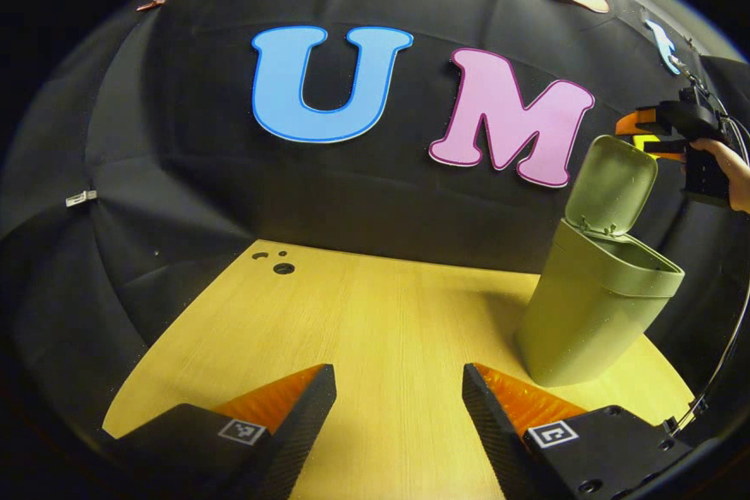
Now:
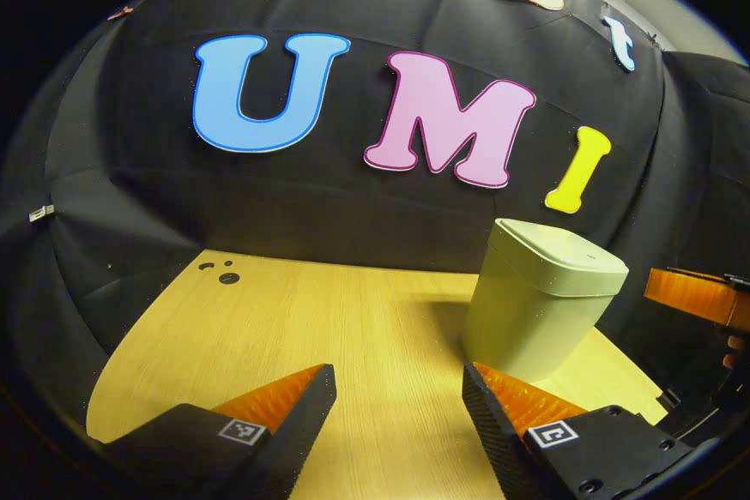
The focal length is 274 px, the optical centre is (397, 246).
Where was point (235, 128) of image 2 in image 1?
[298, 118]
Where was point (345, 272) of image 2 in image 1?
[402, 267]
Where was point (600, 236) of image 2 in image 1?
[651, 239]
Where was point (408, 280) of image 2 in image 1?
[466, 278]
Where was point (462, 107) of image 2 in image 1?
[525, 105]
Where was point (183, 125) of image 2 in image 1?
[241, 114]
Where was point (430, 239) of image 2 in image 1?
[490, 237]
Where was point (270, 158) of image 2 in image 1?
[334, 149]
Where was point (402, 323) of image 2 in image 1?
[460, 320]
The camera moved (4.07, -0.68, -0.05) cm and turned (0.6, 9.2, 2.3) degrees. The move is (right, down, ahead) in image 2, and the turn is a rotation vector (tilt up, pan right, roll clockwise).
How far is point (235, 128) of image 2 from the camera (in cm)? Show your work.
Match in image 1: (298, 118)
Lens distortion: too large to triangulate
Estimated depth: about 42.3 cm
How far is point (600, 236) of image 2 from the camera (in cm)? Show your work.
Match in image 1: (651, 239)
Lens distortion: too large to triangulate
Estimated depth: about 77.6 cm
